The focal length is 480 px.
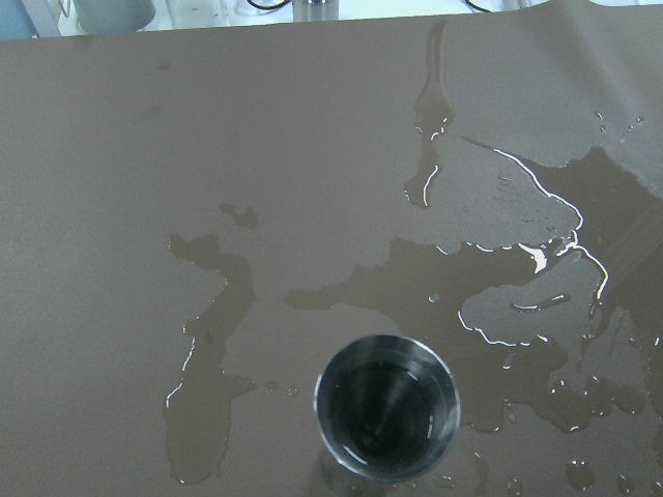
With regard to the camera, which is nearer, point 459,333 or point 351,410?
point 351,410

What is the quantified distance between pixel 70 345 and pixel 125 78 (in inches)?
9.26

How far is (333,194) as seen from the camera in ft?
1.131

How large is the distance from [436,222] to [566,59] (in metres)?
0.222

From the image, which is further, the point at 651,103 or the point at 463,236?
the point at 651,103

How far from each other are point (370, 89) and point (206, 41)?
155mm

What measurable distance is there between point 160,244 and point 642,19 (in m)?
0.488

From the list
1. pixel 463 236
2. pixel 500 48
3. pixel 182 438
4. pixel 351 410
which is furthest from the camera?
pixel 500 48

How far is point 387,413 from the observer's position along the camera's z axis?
186mm

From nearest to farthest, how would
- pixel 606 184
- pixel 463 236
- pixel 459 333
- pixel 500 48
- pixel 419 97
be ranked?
1. pixel 459 333
2. pixel 463 236
3. pixel 606 184
4. pixel 419 97
5. pixel 500 48

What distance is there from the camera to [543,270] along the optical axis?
12.39 inches

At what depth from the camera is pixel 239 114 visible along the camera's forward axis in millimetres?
384

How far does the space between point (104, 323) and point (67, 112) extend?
0.633 ft

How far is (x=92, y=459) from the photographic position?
25.0 cm

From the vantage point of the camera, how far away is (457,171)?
1.173 ft

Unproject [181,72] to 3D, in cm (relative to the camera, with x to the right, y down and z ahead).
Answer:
(-12.7, -15.1, 40.8)

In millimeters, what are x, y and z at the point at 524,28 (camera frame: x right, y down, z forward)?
(179, -208, 448)

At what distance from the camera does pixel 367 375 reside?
17.8 centimetres

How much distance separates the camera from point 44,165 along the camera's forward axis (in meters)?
0.353

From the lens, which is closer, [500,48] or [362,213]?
[362,213]

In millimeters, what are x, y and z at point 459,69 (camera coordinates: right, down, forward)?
(110, -157, 417)

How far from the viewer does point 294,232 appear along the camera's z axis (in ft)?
1.071

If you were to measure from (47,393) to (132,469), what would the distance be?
0.068m
